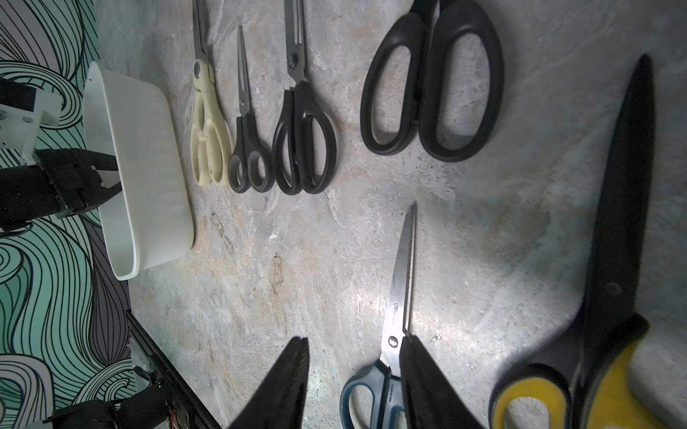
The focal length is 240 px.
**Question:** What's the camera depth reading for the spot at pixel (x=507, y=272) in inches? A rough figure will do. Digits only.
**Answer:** 4

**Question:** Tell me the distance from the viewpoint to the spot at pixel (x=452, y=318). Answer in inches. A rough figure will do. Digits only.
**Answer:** 5

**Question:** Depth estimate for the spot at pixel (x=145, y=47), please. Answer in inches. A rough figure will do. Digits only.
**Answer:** 14

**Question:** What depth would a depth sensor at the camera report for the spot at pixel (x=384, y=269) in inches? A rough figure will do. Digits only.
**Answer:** 6

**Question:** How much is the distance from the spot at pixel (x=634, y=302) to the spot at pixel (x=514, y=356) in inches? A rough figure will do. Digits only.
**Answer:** 2

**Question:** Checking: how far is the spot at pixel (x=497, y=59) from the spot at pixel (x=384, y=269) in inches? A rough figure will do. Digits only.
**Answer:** 4

